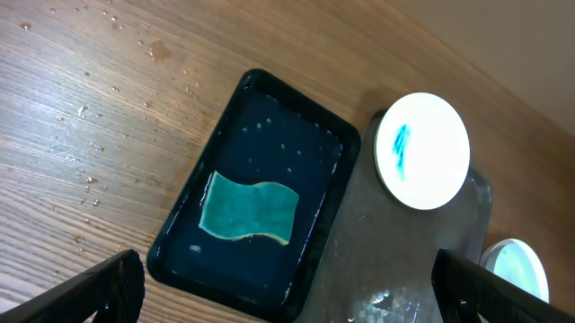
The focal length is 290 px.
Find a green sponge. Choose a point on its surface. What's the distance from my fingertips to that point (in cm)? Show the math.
Where the fingertips would meet: pixel (285, 265), depth ≈ 9.5 cm
Green sponge: pixel (248, 210), depth ≈ 35.2 cm
Forward = object depth − fingertip depth = 35.2 − 9.5 = 25.7 cm
Right of the fingertips ≈ -4.7 cm
Down from the fingertips ≈ 2.4 cm
Straight-line distance = √(forward² + right² + down²) = √(25.7² + (-4.7)² + 2.4²) = 26.2 cm
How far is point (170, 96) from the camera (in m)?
0.360
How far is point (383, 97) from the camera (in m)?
0.484
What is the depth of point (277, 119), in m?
0.403
